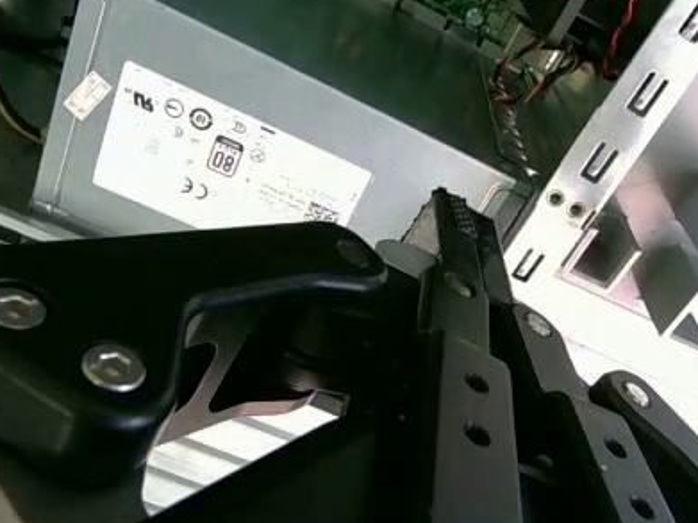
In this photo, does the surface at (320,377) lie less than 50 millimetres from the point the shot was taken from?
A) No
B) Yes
A
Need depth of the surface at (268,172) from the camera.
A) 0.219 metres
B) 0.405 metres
A
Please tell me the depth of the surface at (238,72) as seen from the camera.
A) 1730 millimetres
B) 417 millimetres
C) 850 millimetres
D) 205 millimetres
D
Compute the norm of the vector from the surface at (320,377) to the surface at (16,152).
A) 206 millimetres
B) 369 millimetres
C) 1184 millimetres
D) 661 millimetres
A
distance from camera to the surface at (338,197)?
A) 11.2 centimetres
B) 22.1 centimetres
B
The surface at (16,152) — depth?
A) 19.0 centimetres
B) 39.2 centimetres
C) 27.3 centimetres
C
